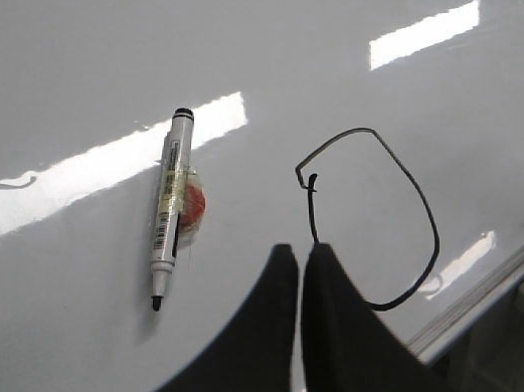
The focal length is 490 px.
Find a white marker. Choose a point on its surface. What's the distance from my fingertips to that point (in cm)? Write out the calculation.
Where the fingertips would meet: at (299, 279), depth ≈ 11.6 cm
White marker: at (176, 153), depth ≈ 33.5 cm
Ahead = object depth − fingertip depth = 33.5 − 11.6 = 21.9 cm
Right of the fingertips ≈ -8.4 cm
Down from the fingertips ≈ -2.3 cm
Straight-line distance = √(ahead² + right² + down²) = √(21.9² + (-8.4)² + (-2.3)²) = 23.6 cm
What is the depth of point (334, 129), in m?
0.427
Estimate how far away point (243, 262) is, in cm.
33.9
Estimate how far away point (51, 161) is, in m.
0.320
